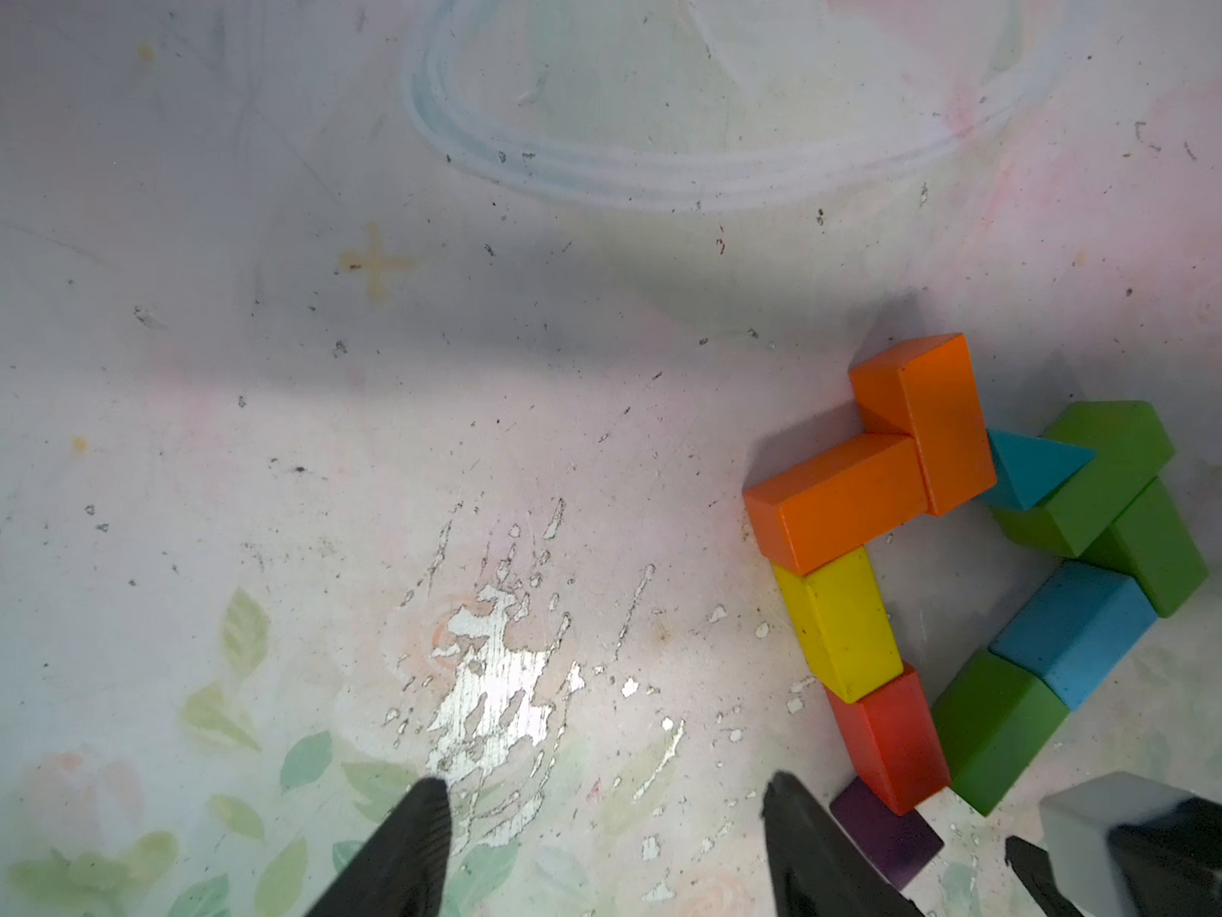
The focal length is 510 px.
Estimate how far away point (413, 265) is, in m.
0.18
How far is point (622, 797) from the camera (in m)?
0.23
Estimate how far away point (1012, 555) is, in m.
0.25
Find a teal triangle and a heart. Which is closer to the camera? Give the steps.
Teal triangle: at (1035, 469), depth: about 20.8 cm
Heart: at (920, 603), depth: about 24.6 cm
Comparison: 20.8 < 24.6
Closer: teal triangle
